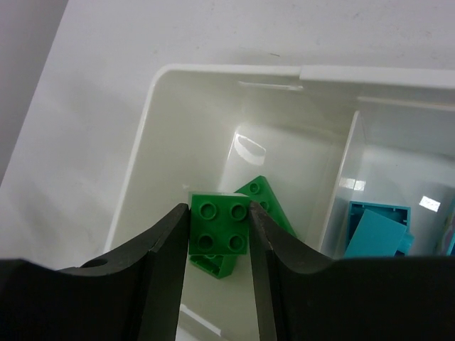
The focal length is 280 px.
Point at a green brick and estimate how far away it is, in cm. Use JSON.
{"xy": [218, 234], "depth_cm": 13.9}
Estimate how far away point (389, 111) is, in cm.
13.0
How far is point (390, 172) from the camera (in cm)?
18.2
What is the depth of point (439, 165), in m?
0.169
